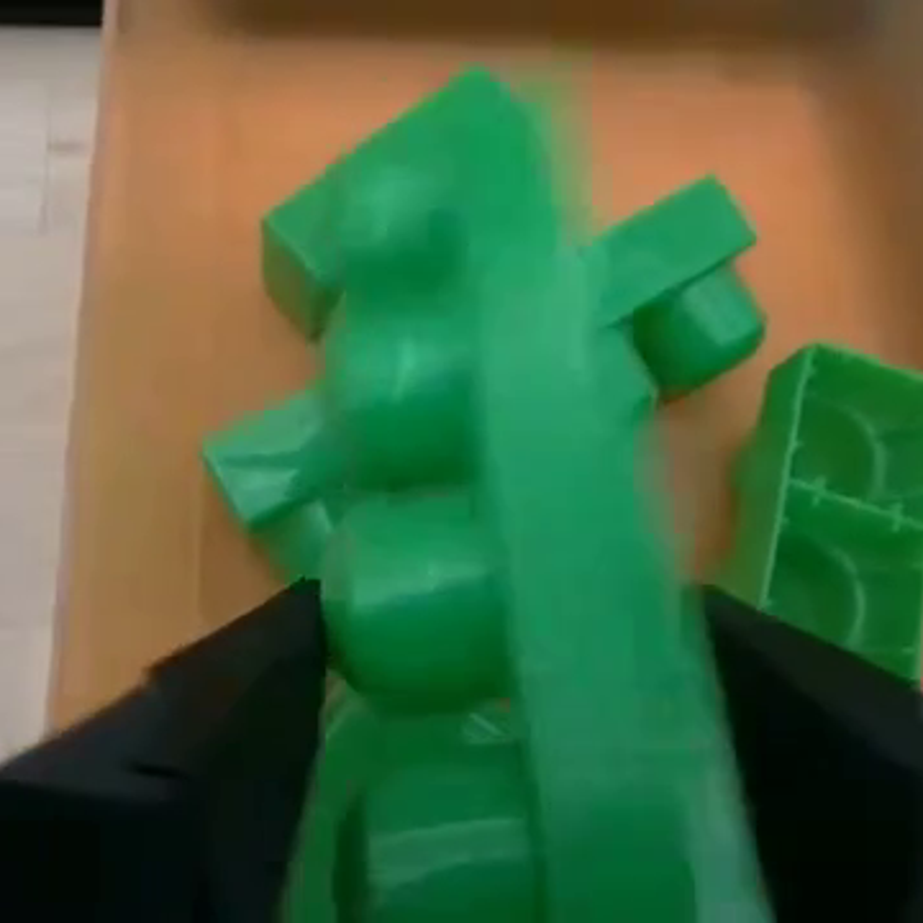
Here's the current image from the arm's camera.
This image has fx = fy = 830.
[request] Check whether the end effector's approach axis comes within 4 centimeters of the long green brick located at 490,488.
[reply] Yep.
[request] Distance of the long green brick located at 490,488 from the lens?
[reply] 10 centimeters.
